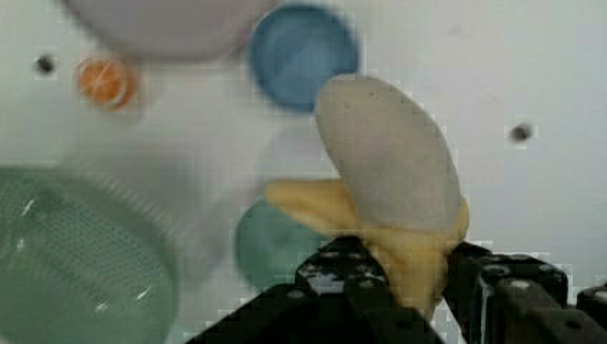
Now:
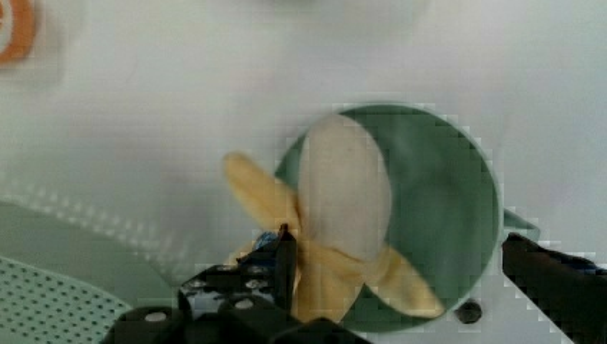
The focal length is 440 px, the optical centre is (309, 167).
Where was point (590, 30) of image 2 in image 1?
[544, 58]
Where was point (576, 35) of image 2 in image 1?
[535, 58]
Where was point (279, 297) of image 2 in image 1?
on the gripper
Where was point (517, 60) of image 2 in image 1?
[497, 64]
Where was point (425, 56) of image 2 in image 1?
[445, 48]
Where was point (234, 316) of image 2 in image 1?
on the gripper
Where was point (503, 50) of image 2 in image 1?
[490, 56]
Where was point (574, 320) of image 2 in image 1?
on the gripper
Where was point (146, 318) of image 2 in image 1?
on the gripper
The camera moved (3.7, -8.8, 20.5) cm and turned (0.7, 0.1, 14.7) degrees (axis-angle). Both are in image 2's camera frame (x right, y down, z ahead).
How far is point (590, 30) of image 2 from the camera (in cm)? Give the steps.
In image 1: (544, 58)
Lens distortion: small
Without the rotation = (544, 58) rotated by (-0.7, -0.1, -14.7) degrees = (508, 8)
Parallax in x = 508 - 590 = -82 px
Pixels from centre = 508 - 309 = 199 px
Depth = (focal length * move right - pixels from centre * move ahead) / parallax = (440 * 3.7 - 199 * 20.5) / (-82) = (1628 - 4079.5) / (-82) = -2451.5 / (-82) = 29.9 cm
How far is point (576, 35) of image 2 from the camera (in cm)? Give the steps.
In image 1: (535, 58)
Lens distortion: small
Without the rotation = (535, 58) rotated by (-0.7, -0.1, -14.7) degrees = (499, 10)
Parallax in x = 499 - 576 = -77 px
Pixels from centre = 499 - 309 = 190 px
Depth = (focal length * move right - pixels from centre * move ahead) / parallax = (440 * 3.7 - 190 * 20.5) / (-77) = (1628 - 3895) / (-77) = -2267 / (-77) = 29.4 cm
